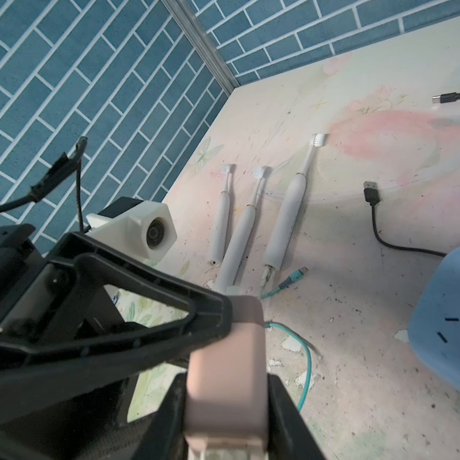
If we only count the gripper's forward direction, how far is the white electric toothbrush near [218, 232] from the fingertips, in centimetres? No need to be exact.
33 centimetres

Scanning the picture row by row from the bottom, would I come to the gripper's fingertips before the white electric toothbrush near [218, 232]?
yes

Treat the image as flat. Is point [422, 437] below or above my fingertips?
below

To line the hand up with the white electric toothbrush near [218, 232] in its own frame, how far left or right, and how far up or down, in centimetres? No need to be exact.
left by 1 centimetre, down by 10 centimetres

